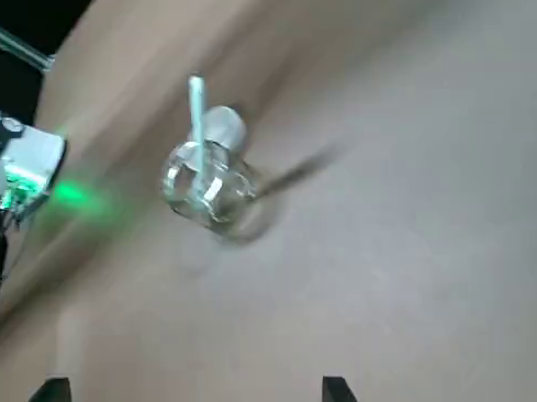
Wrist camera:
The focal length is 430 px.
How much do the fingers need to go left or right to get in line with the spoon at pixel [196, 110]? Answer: 2 centimeters left
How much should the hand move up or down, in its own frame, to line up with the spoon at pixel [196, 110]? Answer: 14 centimeters up
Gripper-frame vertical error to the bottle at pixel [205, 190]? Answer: 6 centimeters up
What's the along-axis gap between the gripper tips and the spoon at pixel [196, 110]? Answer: ~25 centimeters
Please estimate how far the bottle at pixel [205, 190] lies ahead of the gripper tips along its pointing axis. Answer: ~26 centimeters
